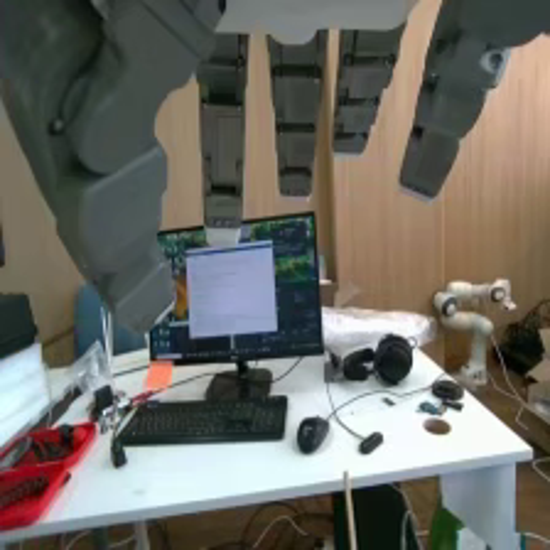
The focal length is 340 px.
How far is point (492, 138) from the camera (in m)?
2.715
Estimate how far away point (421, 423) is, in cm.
81.9
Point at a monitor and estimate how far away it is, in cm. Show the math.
Pixel: (241, 295)
Edge pixels: (173, 312), (320, 302)
Apparent size = √((320 - 173)² + (312 - 302)²) = 147 px
Real size ≈ 45.9 cm
Depth = focal length · real size / apparent size = 340 · 45.9 / 147 = 106.2 cm
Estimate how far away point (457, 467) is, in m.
0.696
